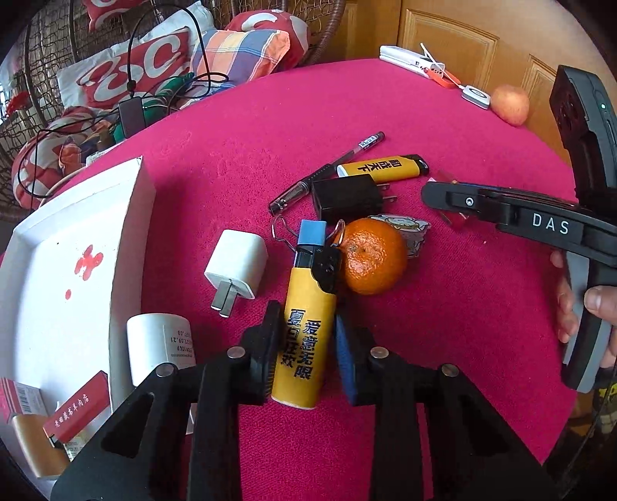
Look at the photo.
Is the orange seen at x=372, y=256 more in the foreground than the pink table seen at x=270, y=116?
Yes.

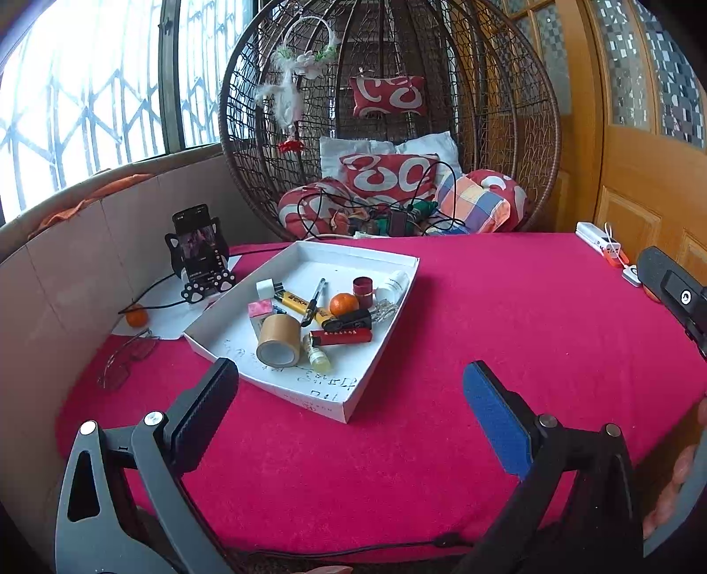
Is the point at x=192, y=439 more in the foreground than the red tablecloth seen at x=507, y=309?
Yes.

